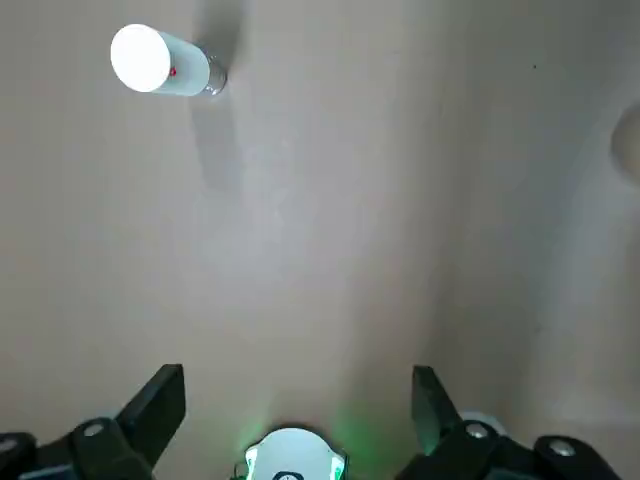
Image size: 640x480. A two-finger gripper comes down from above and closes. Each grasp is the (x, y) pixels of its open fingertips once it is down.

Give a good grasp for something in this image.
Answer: [[152, 102], [160, 19]]

